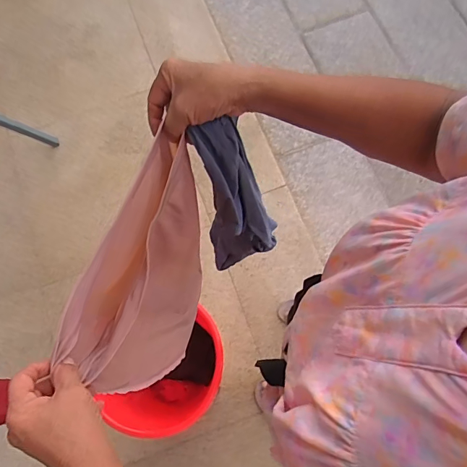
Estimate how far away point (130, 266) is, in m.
0.449
